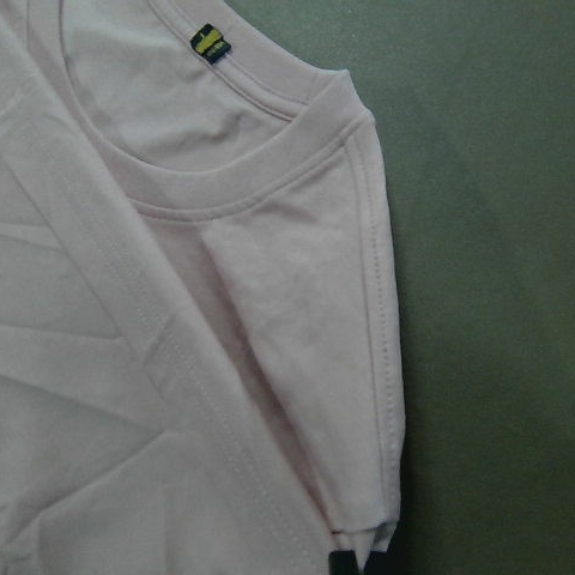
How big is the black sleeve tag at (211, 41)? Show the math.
True size ~ 1.3 cm
Edge pixels: (199, 54), (220, 33)
Size in pixels = sqrt((220 - 199)**2 + (54 - 33)**2) = 30 px
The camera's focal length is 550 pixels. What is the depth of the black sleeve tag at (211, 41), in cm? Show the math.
Distance from the camera = focal length * true size / size in pixels = 550 * 1.3 / 30 = 23.8 cm
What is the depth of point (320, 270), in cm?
20.8
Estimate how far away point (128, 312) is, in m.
0.218
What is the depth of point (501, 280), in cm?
19.9
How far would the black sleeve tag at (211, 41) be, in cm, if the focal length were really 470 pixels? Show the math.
Distance from the camera = focal length * true size / size in pixels = 470 * 1.3 / 30 = 20.4 cm
